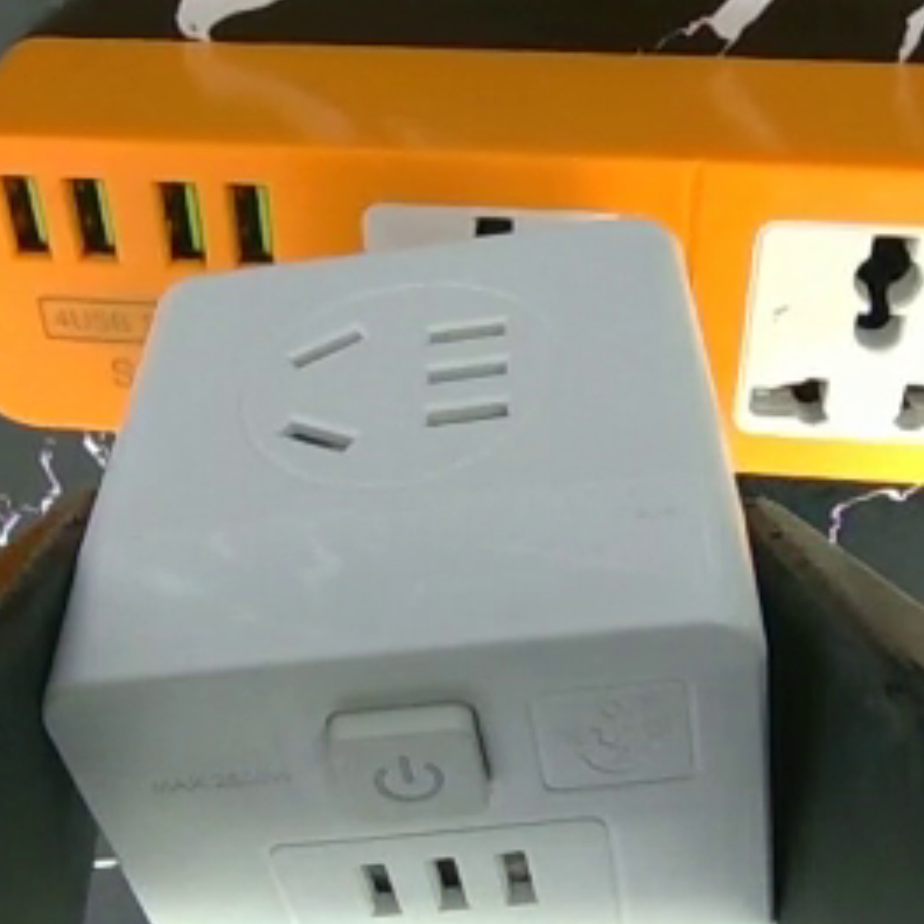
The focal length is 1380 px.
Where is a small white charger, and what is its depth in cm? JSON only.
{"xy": [411, 680], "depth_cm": 10.7}
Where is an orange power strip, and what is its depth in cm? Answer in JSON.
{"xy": [99, 173], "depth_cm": 17.7}
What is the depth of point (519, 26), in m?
0.191
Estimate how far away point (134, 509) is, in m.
0.121
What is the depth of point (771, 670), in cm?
12.8
